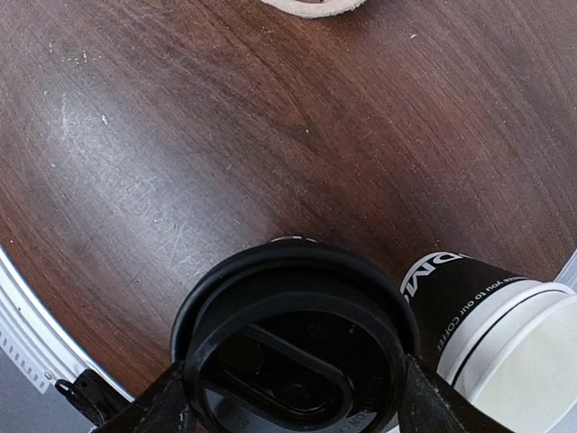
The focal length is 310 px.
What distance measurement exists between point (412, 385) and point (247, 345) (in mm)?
54

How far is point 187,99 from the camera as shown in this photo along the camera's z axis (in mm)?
190

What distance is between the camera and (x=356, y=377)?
0.087 metres

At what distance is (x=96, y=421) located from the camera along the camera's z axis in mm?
233

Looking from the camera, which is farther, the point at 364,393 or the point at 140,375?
the point at 140,375

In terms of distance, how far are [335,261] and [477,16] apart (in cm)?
23.2

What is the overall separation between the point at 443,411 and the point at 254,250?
74 millimetres

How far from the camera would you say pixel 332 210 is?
202mm

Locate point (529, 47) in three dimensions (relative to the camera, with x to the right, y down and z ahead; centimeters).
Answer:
(20.2, -14.2, 17.9)

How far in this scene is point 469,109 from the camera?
0.622 ft

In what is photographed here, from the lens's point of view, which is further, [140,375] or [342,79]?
[140,375]

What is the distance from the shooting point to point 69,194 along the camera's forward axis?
200 mm

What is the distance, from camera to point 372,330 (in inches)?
3.23

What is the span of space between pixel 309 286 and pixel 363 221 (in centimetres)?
12.6

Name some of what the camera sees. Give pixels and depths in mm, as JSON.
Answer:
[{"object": "lid", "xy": [297, 346], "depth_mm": 87}, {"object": "unlidded cup", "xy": [517, 346], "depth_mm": 83}]

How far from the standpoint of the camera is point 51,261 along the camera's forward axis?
0.209 m

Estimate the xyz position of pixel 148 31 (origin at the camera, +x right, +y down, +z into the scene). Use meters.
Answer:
(-0.107, -0.135, 0.181)

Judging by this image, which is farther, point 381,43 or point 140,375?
point 140,375
